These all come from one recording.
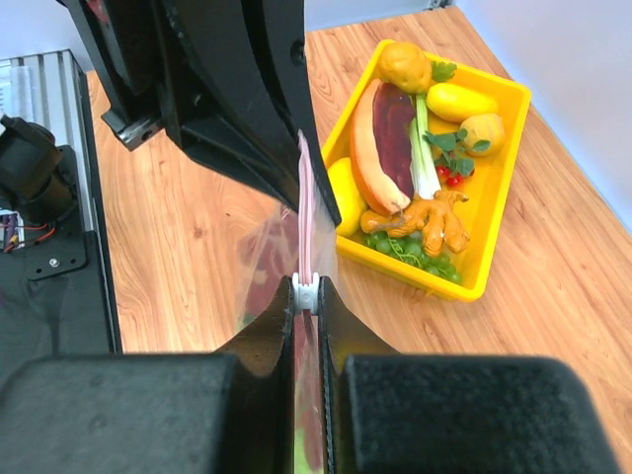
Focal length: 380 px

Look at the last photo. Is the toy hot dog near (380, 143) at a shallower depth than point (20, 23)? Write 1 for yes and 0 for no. 1
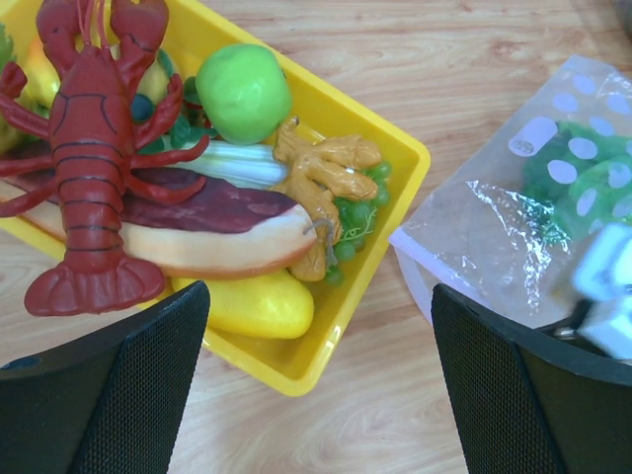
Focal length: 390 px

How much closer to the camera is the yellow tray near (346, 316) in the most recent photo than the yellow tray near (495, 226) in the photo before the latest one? 16.7 centimetres.
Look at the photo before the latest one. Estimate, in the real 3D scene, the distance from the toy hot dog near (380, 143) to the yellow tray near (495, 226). About 17.7 centimetres.
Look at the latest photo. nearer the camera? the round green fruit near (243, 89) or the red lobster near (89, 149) The red lobster.
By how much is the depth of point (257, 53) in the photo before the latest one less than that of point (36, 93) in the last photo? 17.7 centimetres.
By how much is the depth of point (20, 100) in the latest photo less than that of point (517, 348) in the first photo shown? 17.4 centimetres.
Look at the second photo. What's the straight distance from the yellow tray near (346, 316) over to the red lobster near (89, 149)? About 21.2 centimetres.
